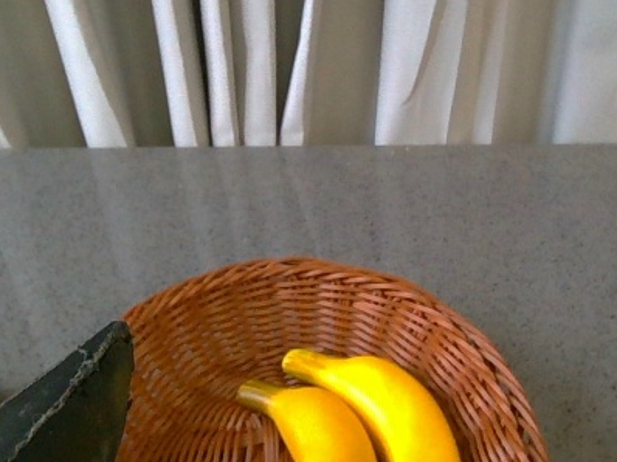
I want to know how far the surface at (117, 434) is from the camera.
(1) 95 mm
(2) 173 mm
1

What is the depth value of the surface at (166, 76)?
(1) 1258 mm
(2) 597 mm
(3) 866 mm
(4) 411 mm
2

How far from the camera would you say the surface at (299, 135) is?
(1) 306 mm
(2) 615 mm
2

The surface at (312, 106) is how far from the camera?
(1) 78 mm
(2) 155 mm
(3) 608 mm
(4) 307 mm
3

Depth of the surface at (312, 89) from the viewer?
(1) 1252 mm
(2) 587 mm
2

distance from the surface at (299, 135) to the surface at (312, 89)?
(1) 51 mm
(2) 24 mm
1

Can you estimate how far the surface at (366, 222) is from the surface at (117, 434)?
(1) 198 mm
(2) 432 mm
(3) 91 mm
2

